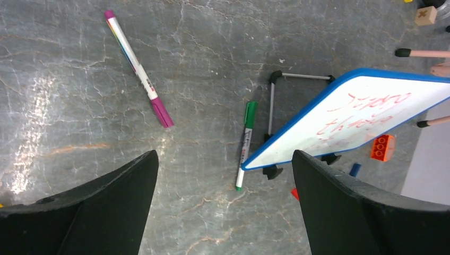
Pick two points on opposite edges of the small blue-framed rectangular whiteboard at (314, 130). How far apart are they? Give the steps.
True size ≈ 23.1 cm
Opposite edges: (244, 169), (417, 74)
Size in pixels = √((417 - 244)² + (169 - 74)²) = 197 px
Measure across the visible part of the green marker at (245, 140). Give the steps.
True size ≈ 13.8 cm
Opposite edges: (237, 189), (252, 101)
Size in pixels = √((252 - 237)² + (189 - 101)²) = 89 px
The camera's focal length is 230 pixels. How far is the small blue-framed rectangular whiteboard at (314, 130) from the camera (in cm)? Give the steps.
Distance = focal length × true size / size in pixels = 230 × 23.1 / 197 = 27.0 cm
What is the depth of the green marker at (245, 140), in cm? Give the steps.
Distance = focal length × true size / size in pixels = 230 × 13.8 / 89 = 35.7 cm
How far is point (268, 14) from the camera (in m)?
0.338
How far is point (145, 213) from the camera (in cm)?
12.4
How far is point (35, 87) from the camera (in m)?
0.220
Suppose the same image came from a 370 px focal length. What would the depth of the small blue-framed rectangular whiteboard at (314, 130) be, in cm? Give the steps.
Distance = focal length × true size / size in pixels = 370 × 23.1 / 197 = 43.4 cm
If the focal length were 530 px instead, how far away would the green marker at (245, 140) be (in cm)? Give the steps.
Distance = focal length × true size / size in pixels = 530 × 13.8 / 89 = 82.2 cm
